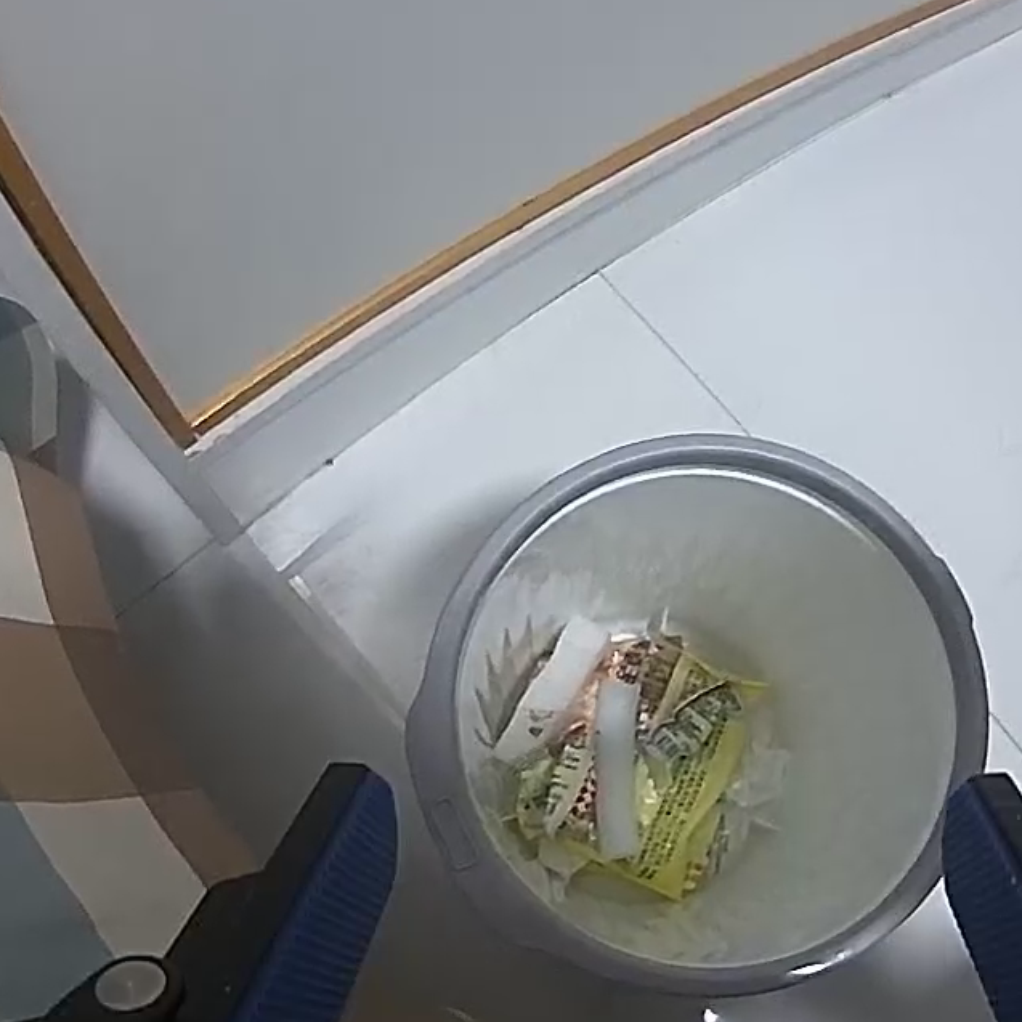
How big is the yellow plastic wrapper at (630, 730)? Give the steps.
Physical size ≈ 13.0 cm
Edges: (594, 872), (655, 636)
Apparent size = sqrt((655 - 594)^2 + (872 - 636)^2) = 244 px
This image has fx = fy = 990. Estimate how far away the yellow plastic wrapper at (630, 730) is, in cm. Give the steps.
Distance from the camera = focal length * physical size / apparent size = 990 * 13.0 / 244 = 52.7 cm
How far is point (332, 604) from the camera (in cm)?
55.1
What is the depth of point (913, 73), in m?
0.706
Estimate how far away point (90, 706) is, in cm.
26.1
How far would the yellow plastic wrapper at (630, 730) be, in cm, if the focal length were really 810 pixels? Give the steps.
Distance from the camera = focal length * physical size / apparent size = 810 * 13.0 / 244 = 43.2 cm
